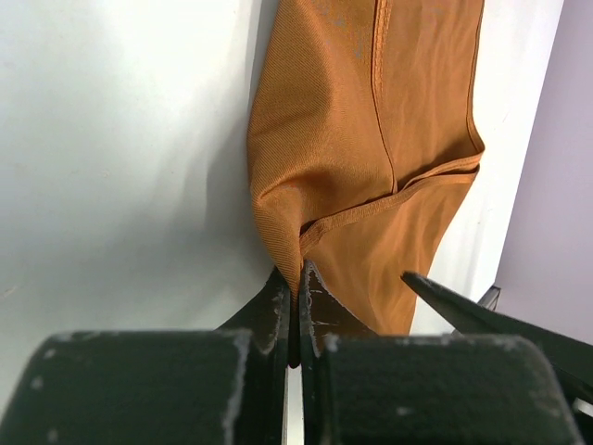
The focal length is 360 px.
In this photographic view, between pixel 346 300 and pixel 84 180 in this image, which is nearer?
pixel 84 180

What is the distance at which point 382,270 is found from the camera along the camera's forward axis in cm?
24.2

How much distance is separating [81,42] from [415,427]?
107 mm

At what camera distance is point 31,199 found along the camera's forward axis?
9.1 centimetres

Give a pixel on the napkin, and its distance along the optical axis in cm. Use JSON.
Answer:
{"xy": [371, 139], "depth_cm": 18.5}

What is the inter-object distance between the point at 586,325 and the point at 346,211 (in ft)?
2.598

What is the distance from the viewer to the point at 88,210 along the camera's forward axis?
10.1 cm

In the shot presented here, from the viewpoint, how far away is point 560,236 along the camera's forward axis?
0.707 m

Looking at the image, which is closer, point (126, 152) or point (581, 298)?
point (126, 152)

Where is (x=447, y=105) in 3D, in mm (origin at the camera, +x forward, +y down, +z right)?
(286, -94, 124)

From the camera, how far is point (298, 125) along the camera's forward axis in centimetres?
13.7

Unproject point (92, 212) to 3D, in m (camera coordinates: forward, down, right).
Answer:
(0.102, -0.003, -0.056)

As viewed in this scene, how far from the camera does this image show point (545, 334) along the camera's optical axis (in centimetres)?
15.8

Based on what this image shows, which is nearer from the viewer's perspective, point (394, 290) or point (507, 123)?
point (394, 290)

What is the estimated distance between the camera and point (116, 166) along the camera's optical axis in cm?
10.4

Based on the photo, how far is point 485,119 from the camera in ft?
1.296

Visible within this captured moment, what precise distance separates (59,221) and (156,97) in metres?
0.044

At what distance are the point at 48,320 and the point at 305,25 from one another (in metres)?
0.126
